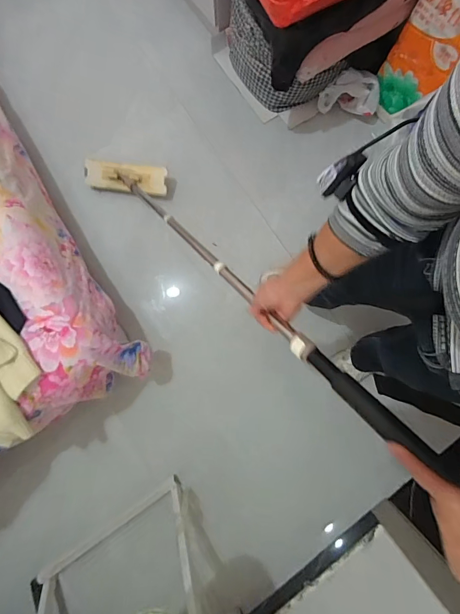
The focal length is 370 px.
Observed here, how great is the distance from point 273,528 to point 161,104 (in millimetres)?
1580

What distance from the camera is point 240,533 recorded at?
1.301 m

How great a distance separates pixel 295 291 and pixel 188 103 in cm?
124.4

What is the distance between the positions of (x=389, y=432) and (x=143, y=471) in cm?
100.5

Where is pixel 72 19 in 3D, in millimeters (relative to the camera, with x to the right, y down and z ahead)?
(-737, -1341, 1525)

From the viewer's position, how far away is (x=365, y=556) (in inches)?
46.79

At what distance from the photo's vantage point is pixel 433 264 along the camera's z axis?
44.4 centimetres

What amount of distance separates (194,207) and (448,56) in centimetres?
96.7

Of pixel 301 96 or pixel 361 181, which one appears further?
pixel 301 96

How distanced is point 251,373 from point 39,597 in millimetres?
864

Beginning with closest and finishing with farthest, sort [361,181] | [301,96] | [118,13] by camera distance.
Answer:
[361,181]
[301,96]
[118,13]

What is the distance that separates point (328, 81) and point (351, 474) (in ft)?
4.568

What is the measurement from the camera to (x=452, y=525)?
1.339 ft

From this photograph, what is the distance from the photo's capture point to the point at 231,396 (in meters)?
1.416

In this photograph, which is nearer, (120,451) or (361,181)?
(361,181)

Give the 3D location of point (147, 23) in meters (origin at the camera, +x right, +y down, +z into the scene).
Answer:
(-0.395, -1.345, 1.544)

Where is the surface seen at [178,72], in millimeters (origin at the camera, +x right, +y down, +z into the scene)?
(-230, -1034, 1475)

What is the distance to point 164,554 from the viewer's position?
4.095 feet

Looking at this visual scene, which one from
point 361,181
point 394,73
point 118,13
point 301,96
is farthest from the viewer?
point 118,13

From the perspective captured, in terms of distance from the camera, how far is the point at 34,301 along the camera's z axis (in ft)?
2.999

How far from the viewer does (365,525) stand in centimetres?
125.0

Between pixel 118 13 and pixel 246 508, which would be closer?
pixel 246 508

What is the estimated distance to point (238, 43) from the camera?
4.051ft
